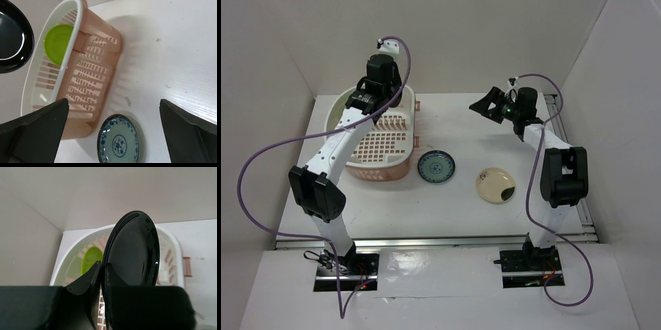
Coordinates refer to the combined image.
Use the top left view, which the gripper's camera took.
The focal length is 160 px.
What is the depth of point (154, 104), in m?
0.348
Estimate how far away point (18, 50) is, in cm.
31.4
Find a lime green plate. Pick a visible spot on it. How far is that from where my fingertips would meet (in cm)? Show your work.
Where the fingertips would meet: at (113, 102), depth ≈ 14.9 cm
Lime green plate: at (59, 44), depth ≈ 55.7 cm
Forward = object depth - fingertip depth = 55.7 - 14.9 = 40.8 cm
Right of the fingertips ≈ -20.5 cm
Down from the fingertips ≈ -15.0 cm
Total distance = √(forward² + right² + down²) = √(40.8² + (-20.5)² + (-15.0)²) = 48.1 cm
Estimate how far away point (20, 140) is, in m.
0.078
